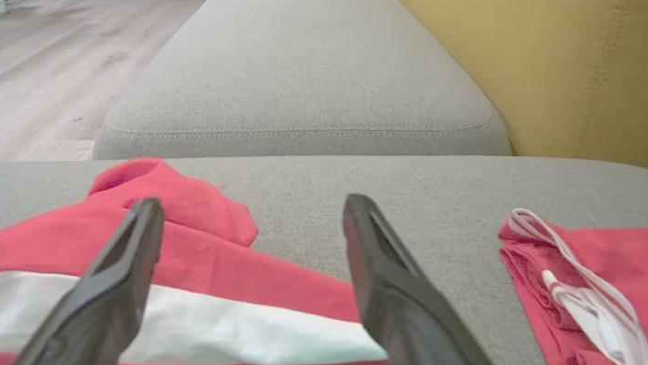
Camera-wise, point column 263, row 152 or the red garment near column 174, row 304, which is closer? Answer in a sentence.
It's the red garment near column 174, row 304.
camera distance: point column 467, row 109 less than point column 85, row 37?
yes
the camera and point column 499, row 272 less than 0.2m apart?
no
Is point column 220, row 49 nearer the camera than point column 492, row 291 is?
no
How much distance separates the camera from point column 488, row 65? Answer in a sentence.
It's roughly 0.738m from the lens.
